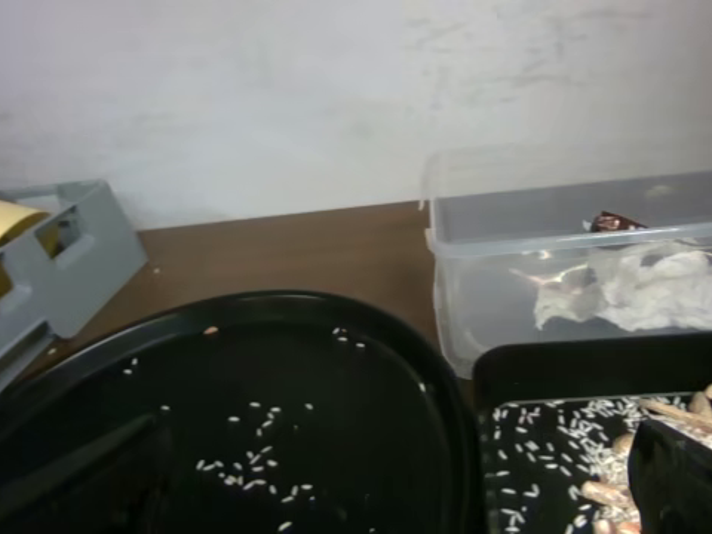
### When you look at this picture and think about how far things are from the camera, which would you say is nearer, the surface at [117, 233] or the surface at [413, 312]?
surface at [413, 312]

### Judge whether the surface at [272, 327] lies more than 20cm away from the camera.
yes

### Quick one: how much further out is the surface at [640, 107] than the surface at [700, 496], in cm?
45.5

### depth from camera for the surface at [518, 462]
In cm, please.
26.4

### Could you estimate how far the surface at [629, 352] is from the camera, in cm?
27.9

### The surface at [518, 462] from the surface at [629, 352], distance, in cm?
9.6

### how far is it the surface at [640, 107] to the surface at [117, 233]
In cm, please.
60.8

